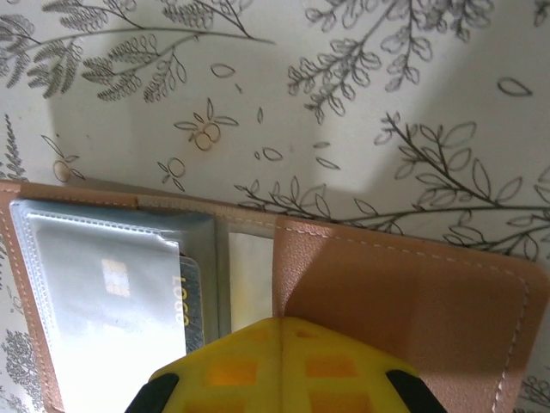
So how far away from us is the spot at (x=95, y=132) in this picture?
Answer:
0.105 m
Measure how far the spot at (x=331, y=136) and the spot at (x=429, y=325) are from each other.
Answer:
0.049 m
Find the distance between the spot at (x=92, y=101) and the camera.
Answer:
0.102 m
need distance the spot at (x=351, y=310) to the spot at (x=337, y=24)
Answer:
0.065 m
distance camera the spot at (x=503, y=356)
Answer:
0.073 m
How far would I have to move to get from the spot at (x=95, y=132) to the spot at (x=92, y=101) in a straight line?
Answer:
0.009 m
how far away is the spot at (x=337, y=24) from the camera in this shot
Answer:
0.068 m
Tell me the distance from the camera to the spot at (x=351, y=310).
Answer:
0.084 m
